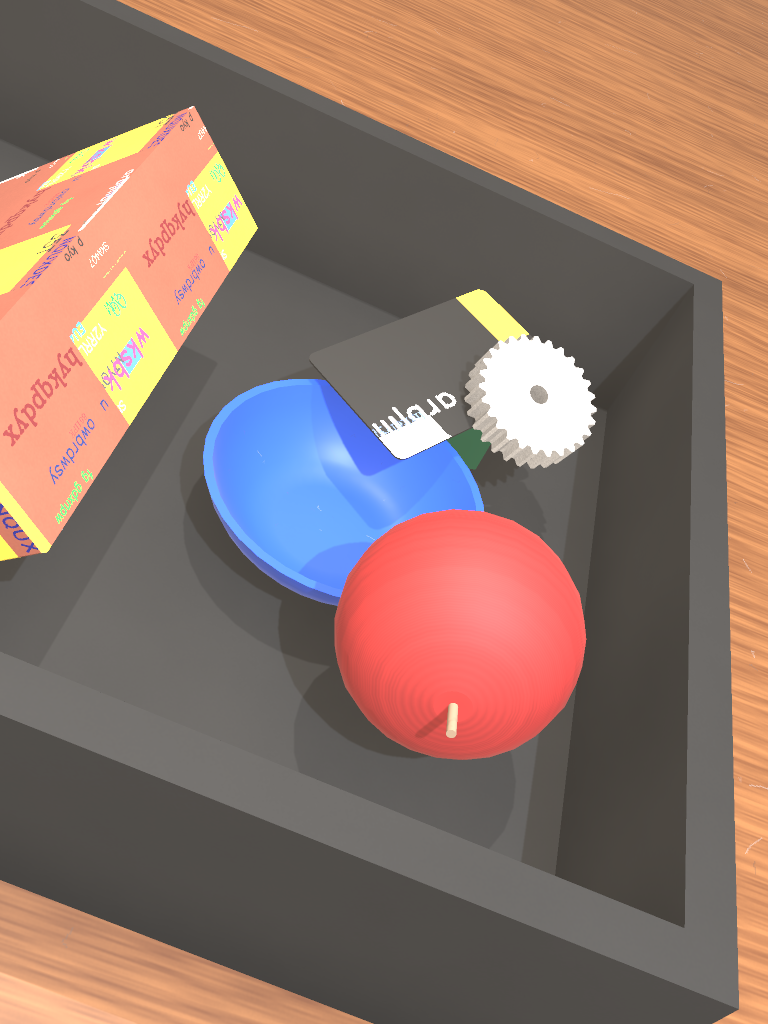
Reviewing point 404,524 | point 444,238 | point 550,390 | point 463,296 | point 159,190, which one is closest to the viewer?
point 404,524

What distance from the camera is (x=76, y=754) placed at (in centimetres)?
20.9

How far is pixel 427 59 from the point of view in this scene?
26.10 inches

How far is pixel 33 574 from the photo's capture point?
31.4 cm

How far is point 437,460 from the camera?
1.232 ft

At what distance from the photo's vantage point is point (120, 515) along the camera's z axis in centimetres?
34.0

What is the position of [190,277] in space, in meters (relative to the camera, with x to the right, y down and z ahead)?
(-0.059, -0.072, 0.323)

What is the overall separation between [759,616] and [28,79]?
14.42 inches

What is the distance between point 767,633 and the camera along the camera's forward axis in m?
0.417

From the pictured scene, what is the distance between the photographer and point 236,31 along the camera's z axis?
1.959 ft

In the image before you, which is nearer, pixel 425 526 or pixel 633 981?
pixel 633 981

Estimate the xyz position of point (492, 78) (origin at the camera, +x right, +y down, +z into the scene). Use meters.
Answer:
(0.070, -0.279, 0.679)

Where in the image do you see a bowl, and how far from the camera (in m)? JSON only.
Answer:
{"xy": [318, 484], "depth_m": 0.374}

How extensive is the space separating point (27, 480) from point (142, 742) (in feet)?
0.239

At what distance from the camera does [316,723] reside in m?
0.314

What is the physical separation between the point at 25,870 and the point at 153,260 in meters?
0.169

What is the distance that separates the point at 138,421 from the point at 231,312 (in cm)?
7.9

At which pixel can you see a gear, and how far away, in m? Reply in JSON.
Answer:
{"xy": [530, 401], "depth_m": 0.365}

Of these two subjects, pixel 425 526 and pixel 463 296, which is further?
pixel 463 296
